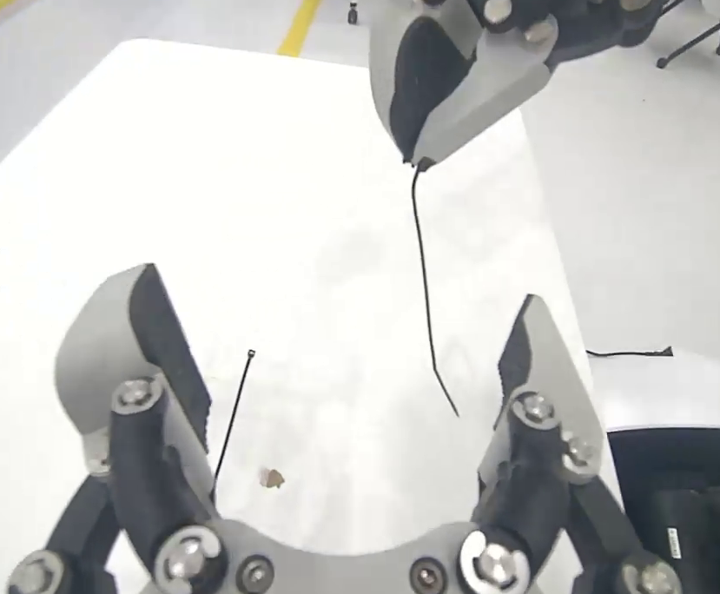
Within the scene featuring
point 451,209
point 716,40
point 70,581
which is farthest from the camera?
point 716,40

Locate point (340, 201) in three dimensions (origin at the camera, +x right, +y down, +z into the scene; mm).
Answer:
(-19, -100, 431)

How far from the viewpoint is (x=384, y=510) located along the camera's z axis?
0.27 meters

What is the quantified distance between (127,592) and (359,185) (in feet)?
1.27

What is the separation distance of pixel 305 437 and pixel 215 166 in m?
0.31

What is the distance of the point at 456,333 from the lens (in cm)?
35.6

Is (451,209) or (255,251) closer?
(255,251)

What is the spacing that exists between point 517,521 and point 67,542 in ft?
0.26

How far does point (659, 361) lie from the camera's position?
701 mm

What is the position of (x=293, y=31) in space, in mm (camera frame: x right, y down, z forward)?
(-316, -1277, 1924)

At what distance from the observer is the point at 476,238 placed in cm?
42.2

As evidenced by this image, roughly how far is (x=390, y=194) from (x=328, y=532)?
32.2 centimetres

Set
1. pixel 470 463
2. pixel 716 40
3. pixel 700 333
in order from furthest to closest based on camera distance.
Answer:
pixel 716 40, pixel 700 333, pixel 470 463

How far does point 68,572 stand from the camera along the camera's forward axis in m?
0.07

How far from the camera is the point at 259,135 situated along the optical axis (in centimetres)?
47.7

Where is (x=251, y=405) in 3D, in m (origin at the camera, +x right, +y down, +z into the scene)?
(-0.078, 0.078, 0.296)

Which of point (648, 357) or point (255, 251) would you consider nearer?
point (255, 251)

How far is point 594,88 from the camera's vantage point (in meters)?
1.98

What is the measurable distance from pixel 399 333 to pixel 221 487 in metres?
0.18

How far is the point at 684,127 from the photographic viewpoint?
1.85 m

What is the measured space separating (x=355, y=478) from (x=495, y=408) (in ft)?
0.39

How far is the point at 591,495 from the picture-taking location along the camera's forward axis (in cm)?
8.0

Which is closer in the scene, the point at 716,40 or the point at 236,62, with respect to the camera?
the point at 236,62
